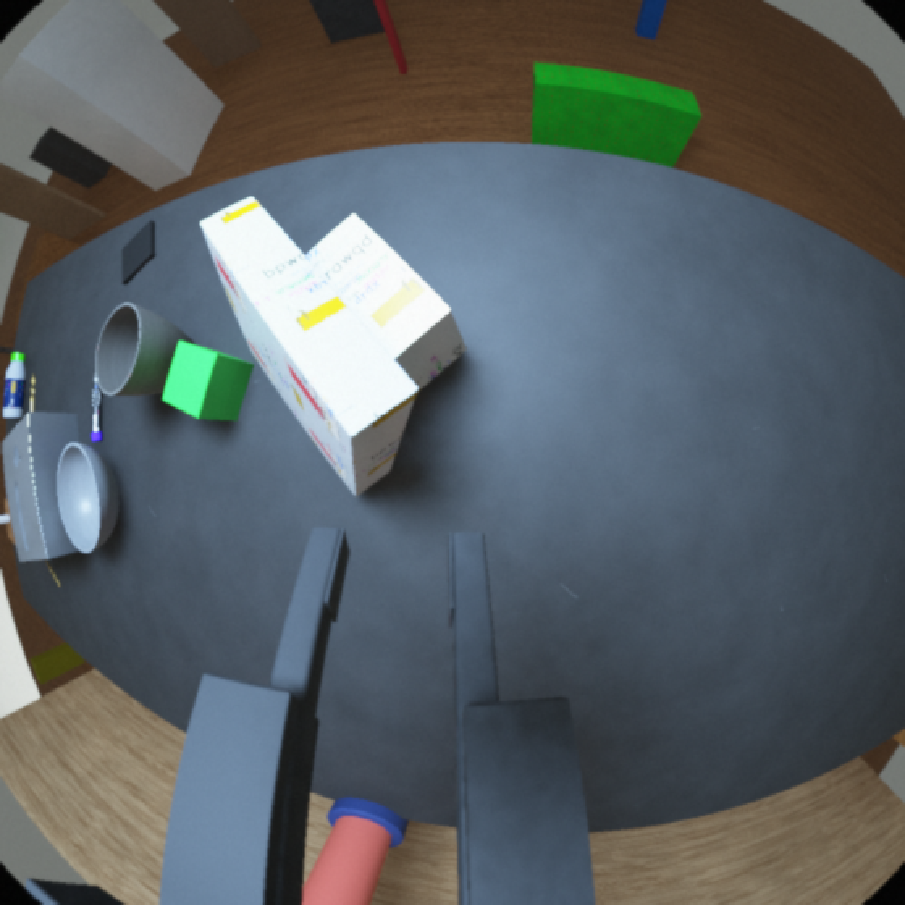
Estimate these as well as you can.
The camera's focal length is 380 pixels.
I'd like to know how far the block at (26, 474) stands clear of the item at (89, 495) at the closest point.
About 0.007m

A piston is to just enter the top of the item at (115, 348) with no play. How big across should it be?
About 0.071m

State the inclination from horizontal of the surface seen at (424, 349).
About 90 degrees

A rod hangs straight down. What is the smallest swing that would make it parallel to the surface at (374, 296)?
About 90 degrees

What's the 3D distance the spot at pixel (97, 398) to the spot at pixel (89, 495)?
About 0.119m

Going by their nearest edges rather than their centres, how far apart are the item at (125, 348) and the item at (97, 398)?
About 0.121m

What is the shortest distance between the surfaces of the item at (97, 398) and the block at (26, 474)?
About 0.065m

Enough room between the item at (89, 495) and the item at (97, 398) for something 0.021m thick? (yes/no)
No

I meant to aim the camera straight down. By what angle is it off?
About 8 degrees

